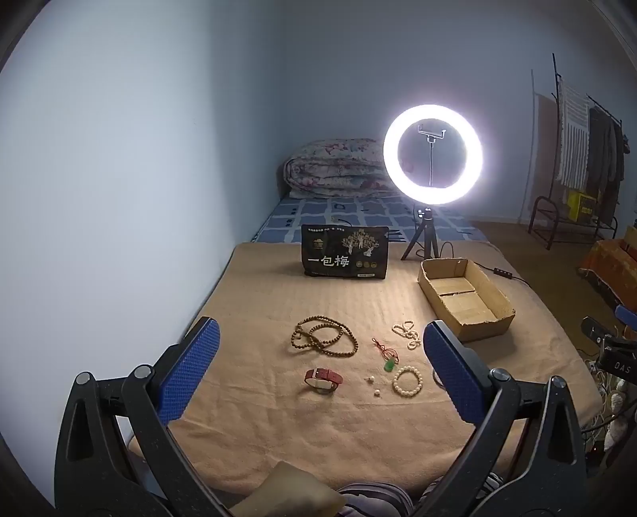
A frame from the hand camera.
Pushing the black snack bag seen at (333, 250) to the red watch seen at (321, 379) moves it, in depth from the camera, closer
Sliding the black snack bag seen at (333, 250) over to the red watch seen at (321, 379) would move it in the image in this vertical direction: down.
